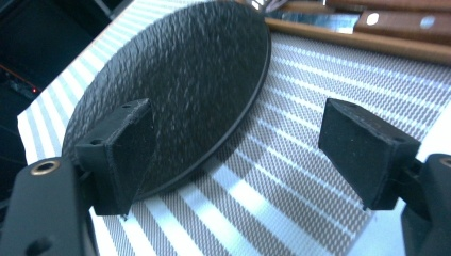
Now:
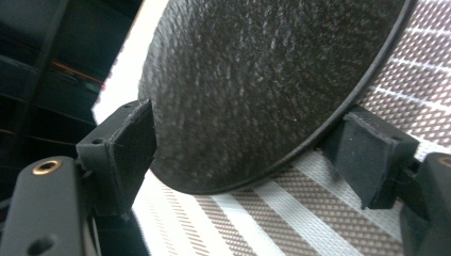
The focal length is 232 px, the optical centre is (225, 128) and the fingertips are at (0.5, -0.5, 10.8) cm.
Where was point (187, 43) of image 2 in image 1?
[129, 84]
